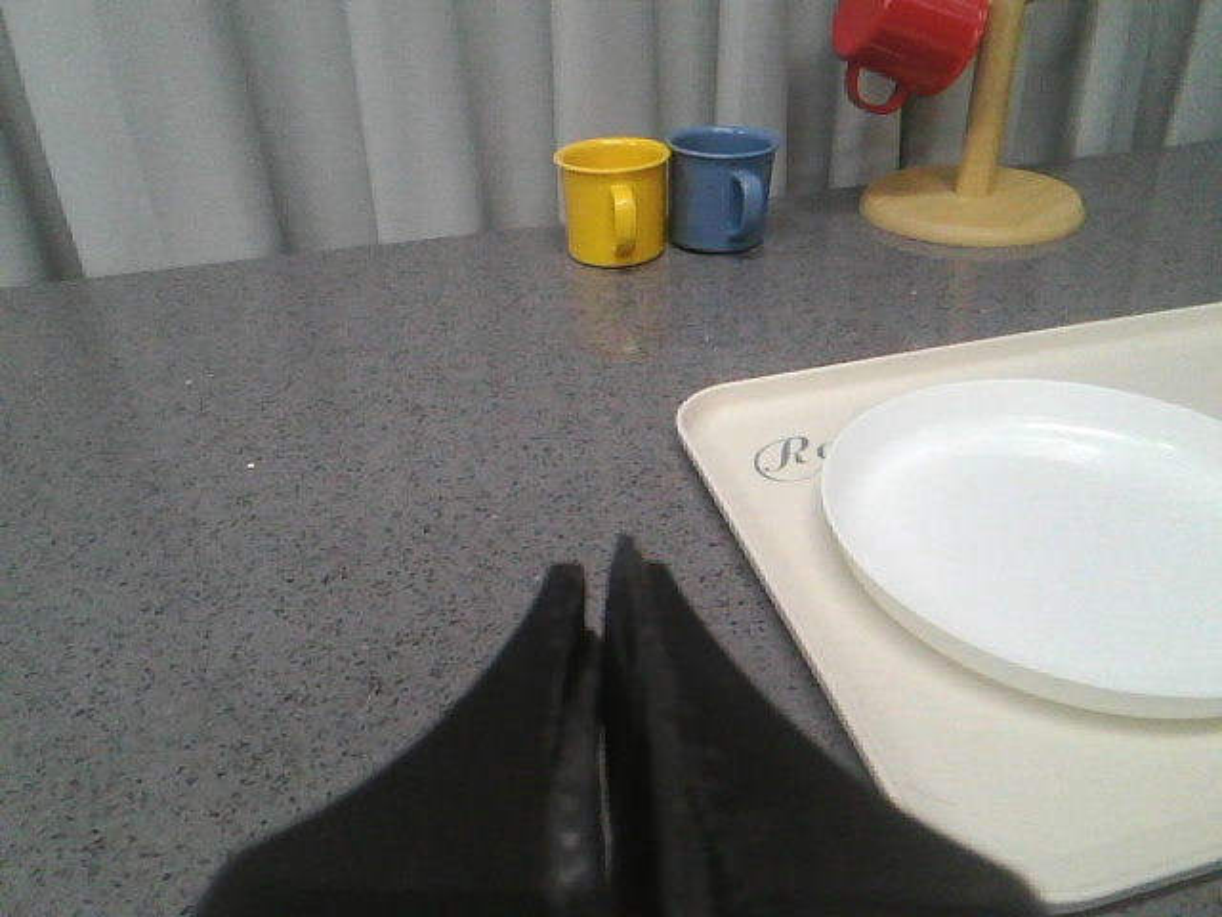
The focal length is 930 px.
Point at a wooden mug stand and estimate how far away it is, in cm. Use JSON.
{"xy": [978, 201], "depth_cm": 66.1}
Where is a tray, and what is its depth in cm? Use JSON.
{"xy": [1096, 803], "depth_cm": 26.0}
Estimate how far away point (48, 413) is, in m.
0.482
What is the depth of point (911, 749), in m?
0.279
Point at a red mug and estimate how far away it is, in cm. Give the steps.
Pixel: (919, 42)
Opposite edges: (842, 57), (970, 57)
Span in the image = 970 - 842 = 128 px
Actual span ≈ 7.6 cm
Depth = focal length * actual span / span in the image = 930 * 7.6 / 128 = 55.2 cm
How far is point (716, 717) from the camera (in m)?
0.081
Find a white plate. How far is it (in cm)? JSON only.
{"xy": [1028, 520], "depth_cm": 36.5}
